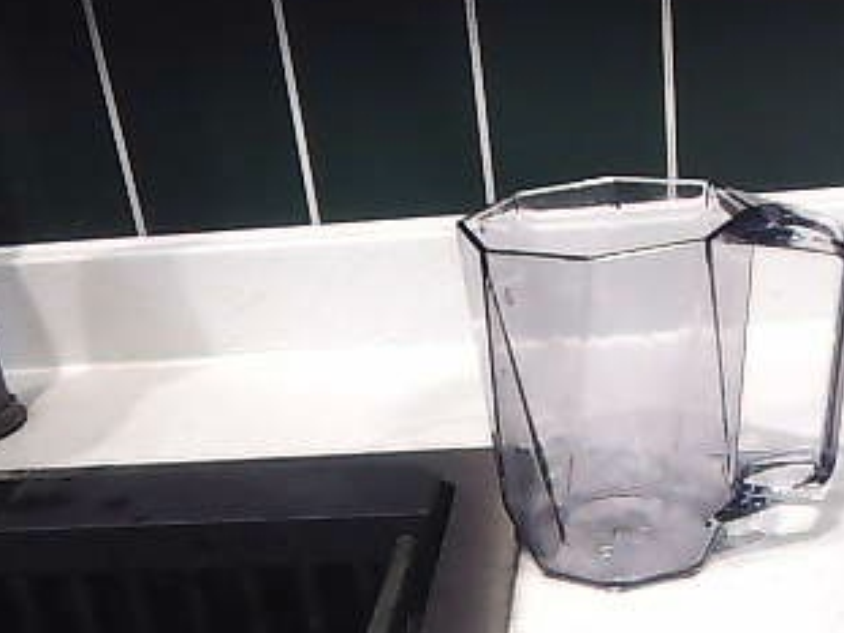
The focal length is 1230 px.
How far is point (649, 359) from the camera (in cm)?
32.0
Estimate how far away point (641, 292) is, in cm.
30.9
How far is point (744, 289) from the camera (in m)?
0.326
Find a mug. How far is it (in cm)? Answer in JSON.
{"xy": [641, 373], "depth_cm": 32.2}
